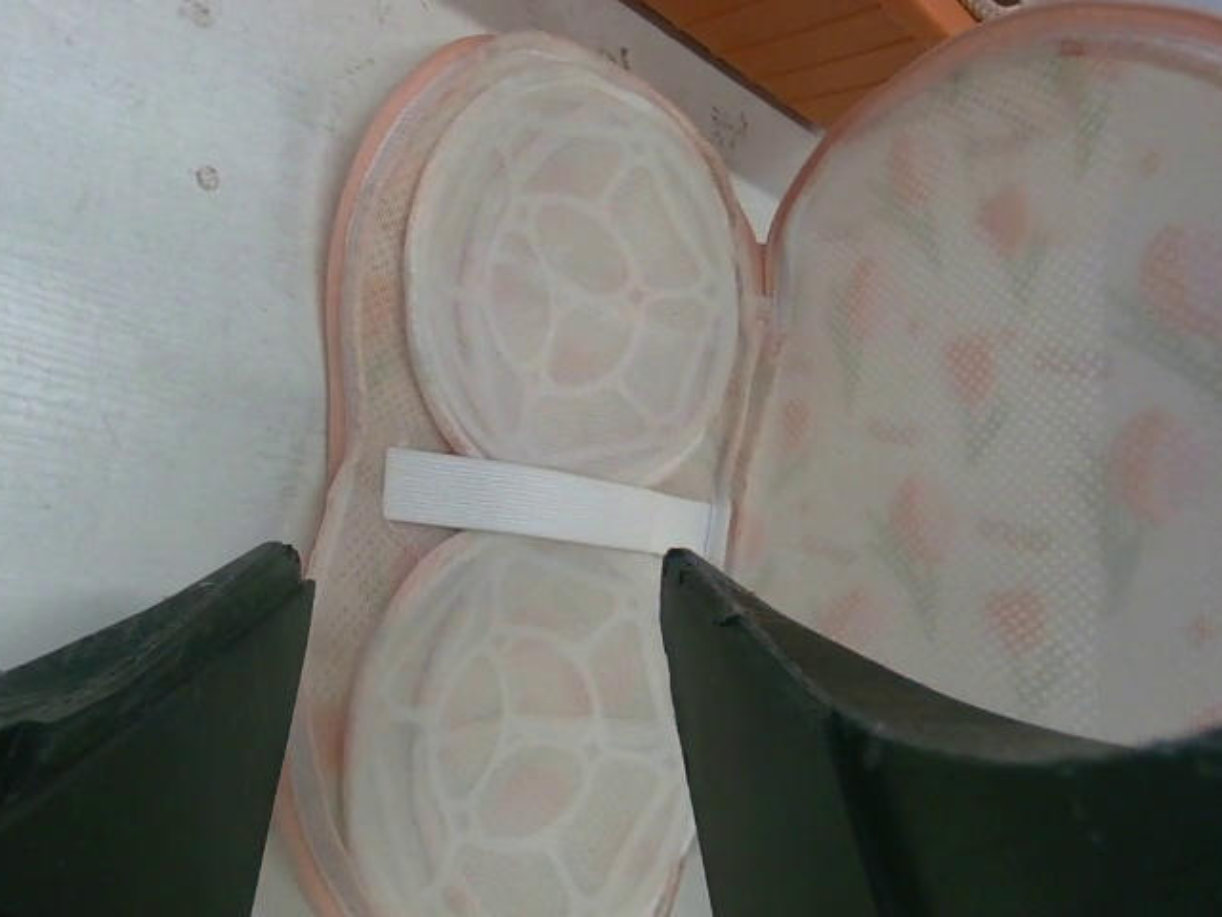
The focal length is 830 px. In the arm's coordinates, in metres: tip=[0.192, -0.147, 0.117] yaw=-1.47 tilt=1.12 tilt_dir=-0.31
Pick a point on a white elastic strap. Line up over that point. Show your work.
White elastic strap: pixel (453, 491)
Going straight down, the gripper lands at: (247, 552)
Gap right in the picture ≈ 0.062 m
Gap up in the picture ≈ 0.019 m
Picture right, in the arm's axes = (cos(yaw), sin(yaw)) = (cos(-1.47), sin(-1.47)) = (0.101, -0.995)
Picture up, in the arm's axes = (-sin(yaw), cos(yaw)) = (0.995, 0.101)
Move = gap right · picture right + gap up · picture up = 0.062 · (0.101, -0.995) + 0.019 · (0.995, 0.101) = (0.025, -0.060) m
Goal = tip + move = (0.192, -0.147) + (0.025, -0.060) = (0.217, -0.207) m
Length of the move = √(0.025² + (-0.060)²) = 0.065 m
Already lined up (within 0.02 m)? 0.065 ≥ 0.02, so no
